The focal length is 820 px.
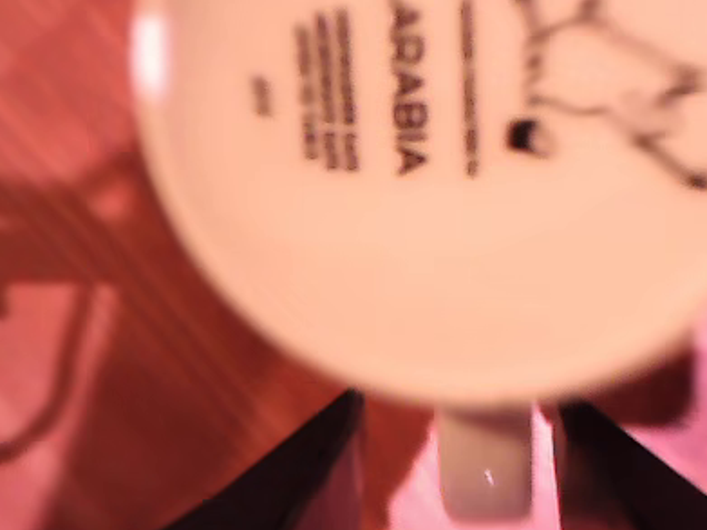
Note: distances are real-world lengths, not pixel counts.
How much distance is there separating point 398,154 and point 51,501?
0.469 ft

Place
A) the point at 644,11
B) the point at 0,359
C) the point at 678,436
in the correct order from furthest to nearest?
the point at 0,359 → the point at 678,436 → the point at 644,11

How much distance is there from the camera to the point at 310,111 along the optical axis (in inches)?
3.42

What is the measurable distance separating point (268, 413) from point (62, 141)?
7.1cm

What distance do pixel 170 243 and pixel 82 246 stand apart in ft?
0.062

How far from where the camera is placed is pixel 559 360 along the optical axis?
3.48 inches

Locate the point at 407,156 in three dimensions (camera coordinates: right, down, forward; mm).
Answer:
(6, -11, 86)

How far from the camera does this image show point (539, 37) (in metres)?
0.081

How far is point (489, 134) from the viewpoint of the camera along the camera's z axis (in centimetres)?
8.4

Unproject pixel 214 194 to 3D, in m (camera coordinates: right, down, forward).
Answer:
(-0.015, -0.008, 0.090)

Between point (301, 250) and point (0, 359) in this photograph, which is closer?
point (301, 250)

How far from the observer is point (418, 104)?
8.5cm

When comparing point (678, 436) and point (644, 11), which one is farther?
point (678, 436)

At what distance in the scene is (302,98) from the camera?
0.087 m

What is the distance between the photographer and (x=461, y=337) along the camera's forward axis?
0.295 feet

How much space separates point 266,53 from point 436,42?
18mm

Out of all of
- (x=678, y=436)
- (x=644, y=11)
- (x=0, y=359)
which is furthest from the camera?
(x=0, y=359)

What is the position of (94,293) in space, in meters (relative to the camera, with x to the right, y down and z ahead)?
(-0.054, 0.006, 0.183)

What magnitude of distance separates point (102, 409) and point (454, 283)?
0.399ft

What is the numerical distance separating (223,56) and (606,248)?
0.045 metres

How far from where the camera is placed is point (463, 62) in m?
0.083

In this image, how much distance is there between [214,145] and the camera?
8.9 cm

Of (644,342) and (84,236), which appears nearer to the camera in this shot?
(644,342)
